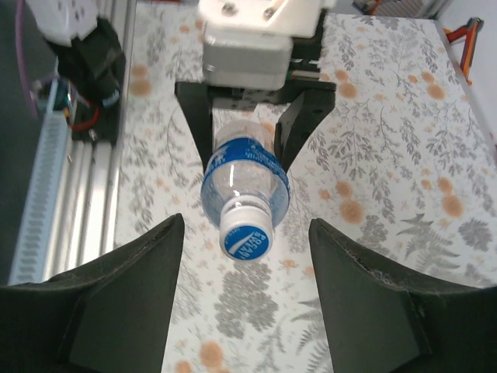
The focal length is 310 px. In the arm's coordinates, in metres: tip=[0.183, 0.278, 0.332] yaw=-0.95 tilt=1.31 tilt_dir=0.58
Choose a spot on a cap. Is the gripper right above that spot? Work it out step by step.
Cap: pixel (247, 235)
Spot straight below the gripper: (242, 232)
Gap right in the picture ≈ 0.003 m
Gap up in the picture ≈ -0.001 m
Picture right, in the arm's axes = (cos(yaw), sin(yaw)) = (cos(-0.95), sin(-0.95)) = (0.582, -0.813)
Picture up, in the arm's axes = (-sin(yaw), cos(yaw)) = (0.813, 0.582)
Move = gap right × picture right + gap up × picture up = 0.003 × (0.582, -0.813) + (-0.001) × (0.813, 0.582) = (0.001, -0.003) m
Target = tip + move = (0.183, 0.278) + (0.001, -0.003) = (0.184, 0.275) m
Distance to move = √(0.001² + (-0.003)²) = 0.003 m
Lined up (within 0.02 m)? 0.003 < 0.02, so yes
